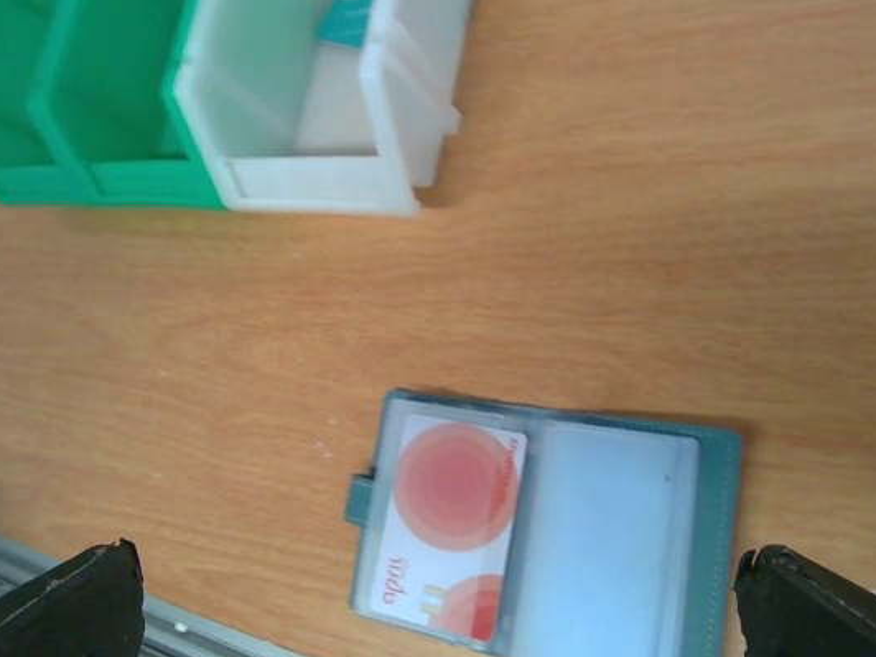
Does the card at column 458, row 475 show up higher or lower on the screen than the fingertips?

Higher

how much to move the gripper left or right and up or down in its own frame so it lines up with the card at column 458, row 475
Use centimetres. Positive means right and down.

0.9, 9.4

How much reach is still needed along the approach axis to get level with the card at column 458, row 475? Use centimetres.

15.2

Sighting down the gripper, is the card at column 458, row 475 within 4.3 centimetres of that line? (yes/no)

No

